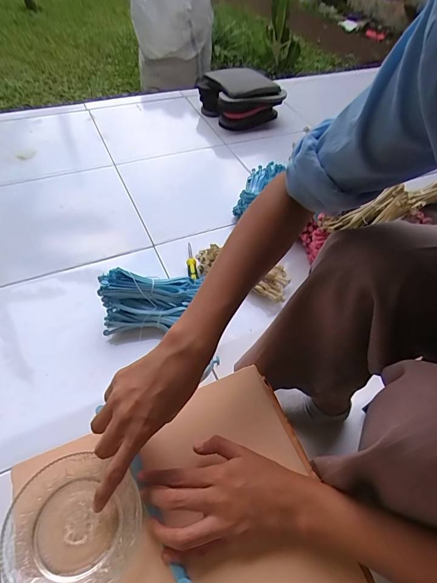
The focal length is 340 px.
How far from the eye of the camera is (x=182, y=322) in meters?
0.323

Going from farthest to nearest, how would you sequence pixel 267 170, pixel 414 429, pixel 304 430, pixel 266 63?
1. pixel 266 63
2. pixel 267 170
3. pixel 304 430
4. pixel 414 429

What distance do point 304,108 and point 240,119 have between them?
40.1 centimetres

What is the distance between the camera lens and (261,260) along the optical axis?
1.132 feet

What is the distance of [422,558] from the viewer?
25.2 centimetres

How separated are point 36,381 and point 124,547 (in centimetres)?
42.0

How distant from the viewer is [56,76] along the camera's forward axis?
189.2 centimetres

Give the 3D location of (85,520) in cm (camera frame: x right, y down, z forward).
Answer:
(-12.2, 21.1, 31.3)

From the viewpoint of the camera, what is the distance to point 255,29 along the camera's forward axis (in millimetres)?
2249

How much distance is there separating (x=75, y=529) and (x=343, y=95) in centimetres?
176.7

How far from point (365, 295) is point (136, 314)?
1.569 ft

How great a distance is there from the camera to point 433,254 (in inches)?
12.38

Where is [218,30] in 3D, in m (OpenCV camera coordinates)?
(0.002, -1.524, 1.985)

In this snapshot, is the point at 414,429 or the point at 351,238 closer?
the point at 414,429

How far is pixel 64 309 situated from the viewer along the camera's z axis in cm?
71.5

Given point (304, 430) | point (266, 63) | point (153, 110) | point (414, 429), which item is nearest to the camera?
point (414, 429)

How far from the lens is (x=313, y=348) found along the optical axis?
409 millimetres

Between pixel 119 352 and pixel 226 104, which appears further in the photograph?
pixel 226 104

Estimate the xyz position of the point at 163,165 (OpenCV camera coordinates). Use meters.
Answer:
(-0.193, -0.443, 1.196)

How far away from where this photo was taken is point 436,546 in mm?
253

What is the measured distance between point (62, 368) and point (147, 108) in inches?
41.56

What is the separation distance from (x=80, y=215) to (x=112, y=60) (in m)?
1.433

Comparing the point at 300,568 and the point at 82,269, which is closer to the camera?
the point at 300,568
